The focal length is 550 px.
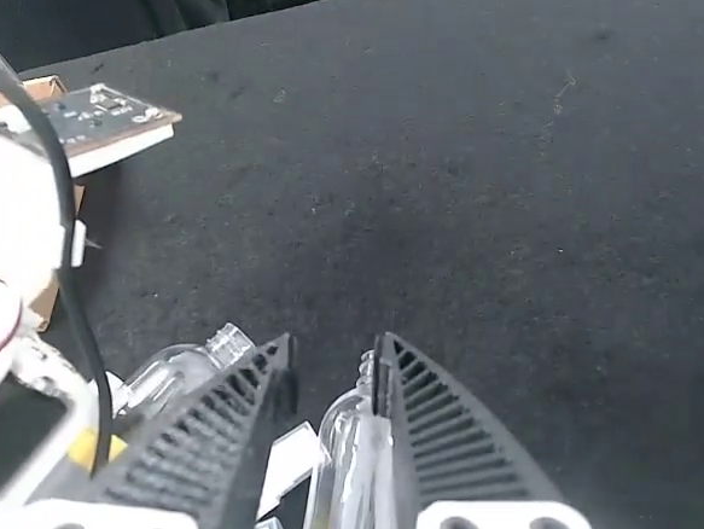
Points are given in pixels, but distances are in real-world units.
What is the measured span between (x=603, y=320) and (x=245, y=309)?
6.04 inches

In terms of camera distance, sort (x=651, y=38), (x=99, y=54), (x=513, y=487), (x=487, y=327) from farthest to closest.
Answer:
(x=99, y=54) → (x=651, y=38) → (x=487, y=327) → (x=513, y=487)

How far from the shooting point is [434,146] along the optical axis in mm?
290

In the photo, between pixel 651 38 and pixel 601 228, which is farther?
pixel 651 38

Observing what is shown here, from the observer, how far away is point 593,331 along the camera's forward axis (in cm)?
22.0

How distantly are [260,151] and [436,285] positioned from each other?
0.136 meters

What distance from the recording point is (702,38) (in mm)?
293

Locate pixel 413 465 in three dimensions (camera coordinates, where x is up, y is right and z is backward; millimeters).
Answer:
(-33, 10, -92)

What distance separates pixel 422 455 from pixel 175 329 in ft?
0.626

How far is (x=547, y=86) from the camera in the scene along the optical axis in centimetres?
29.6

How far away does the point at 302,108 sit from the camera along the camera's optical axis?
0.327 metres

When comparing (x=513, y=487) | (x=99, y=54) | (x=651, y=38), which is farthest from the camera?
(x=99, y=54)

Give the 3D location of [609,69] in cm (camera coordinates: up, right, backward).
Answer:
(10.2, 13.5, -29.4)

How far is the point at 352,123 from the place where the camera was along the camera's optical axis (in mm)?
312

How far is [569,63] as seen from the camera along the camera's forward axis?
0.302 m

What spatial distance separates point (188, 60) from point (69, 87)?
0.092 meters

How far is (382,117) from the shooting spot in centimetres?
30.9

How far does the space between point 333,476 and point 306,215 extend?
131 mm

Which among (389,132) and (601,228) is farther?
(389,132)

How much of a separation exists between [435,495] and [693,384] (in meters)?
0.162

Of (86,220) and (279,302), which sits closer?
(279,302)

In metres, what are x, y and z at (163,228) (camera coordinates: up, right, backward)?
(0.019, -0.103, -0.296)

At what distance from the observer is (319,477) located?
205mm
